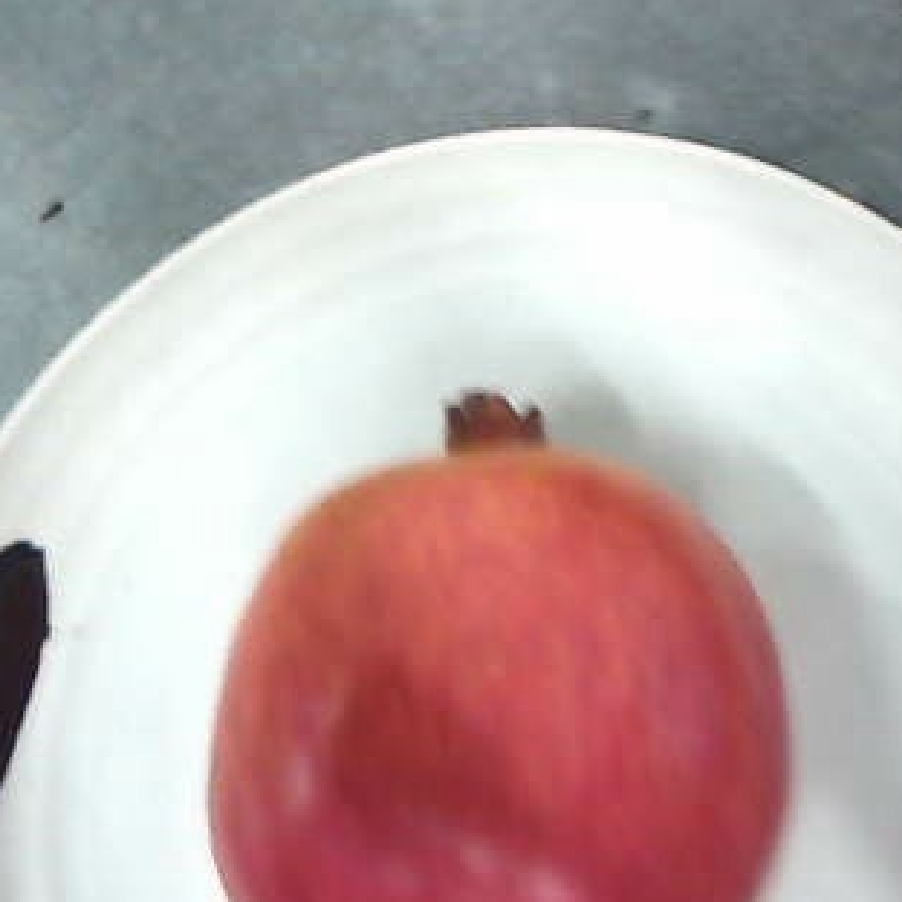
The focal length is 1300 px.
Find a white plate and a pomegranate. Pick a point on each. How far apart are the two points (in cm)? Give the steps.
White plate: pixel (715, 273), depth ≈ 22.6 cm
Pomegranate: pixel (501, 718), depth ≈ 14.1 cm
Offset in the image plane ≈ 6.0 cm
Depth offset = 22.6 − 14.1 = 8.5 cm
Straight-line distance = √(offset in the image plane² + depth offset²) = √(6.0² + 8.5²) = 10.4 cm
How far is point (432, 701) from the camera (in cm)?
14.2
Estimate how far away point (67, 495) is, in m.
0.23
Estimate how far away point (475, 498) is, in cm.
15.9
